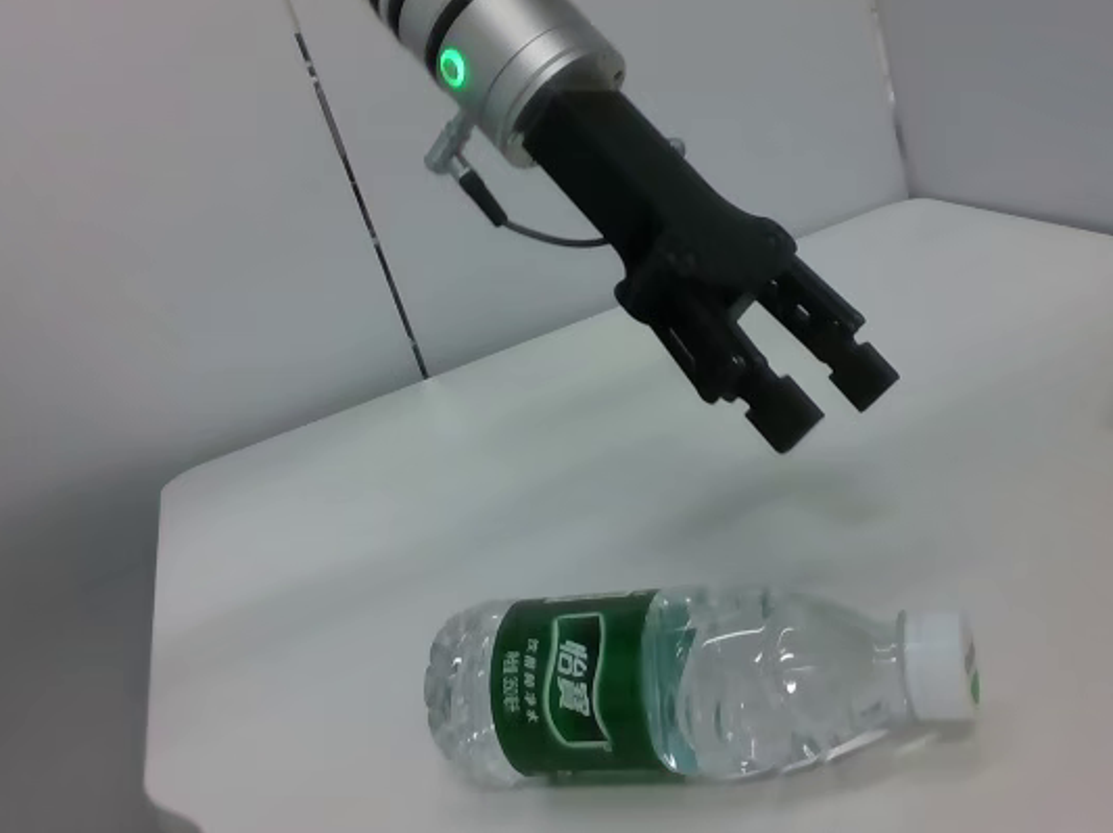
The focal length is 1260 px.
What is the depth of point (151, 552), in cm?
87.7
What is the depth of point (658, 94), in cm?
90.1
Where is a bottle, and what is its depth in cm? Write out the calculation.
Position in the image: (696, 683)
Opposite edges: (424, 692), (978, 676)
Span in the image = sqrt((978 - 424)^2 + (692 - 676)^2) = 554 px
True span: about 18.1 cm
Distance = focal length * true span / span in the image = 1260 * 18.1 / 554 = 41.2 cm
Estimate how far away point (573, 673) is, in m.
0.395
